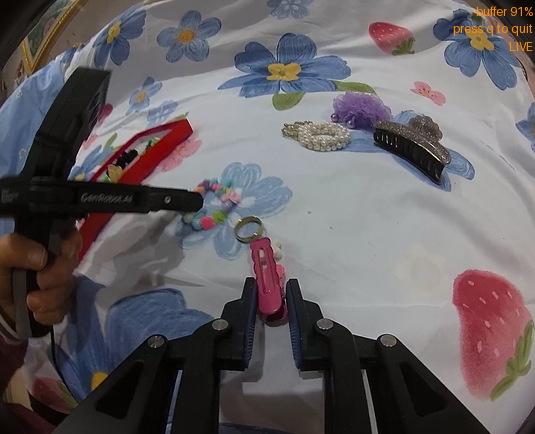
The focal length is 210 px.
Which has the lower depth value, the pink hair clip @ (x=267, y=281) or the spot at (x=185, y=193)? The pink hair clip @ (x=267, y=281)
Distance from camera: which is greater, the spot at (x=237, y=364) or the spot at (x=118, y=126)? The spot at (x=118, y=126)
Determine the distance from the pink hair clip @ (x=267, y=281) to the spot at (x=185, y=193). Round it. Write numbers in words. Four inches
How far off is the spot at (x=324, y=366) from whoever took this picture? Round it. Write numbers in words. Two inches
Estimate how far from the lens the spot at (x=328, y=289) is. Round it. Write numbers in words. Five inches
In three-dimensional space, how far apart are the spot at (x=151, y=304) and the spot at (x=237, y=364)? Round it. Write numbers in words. Four inches
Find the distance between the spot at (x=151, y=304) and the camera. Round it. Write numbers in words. Five inches
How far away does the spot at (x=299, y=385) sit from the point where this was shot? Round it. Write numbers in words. Three inches
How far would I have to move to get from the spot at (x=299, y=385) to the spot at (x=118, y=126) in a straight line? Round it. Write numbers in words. Twenty-nine inches
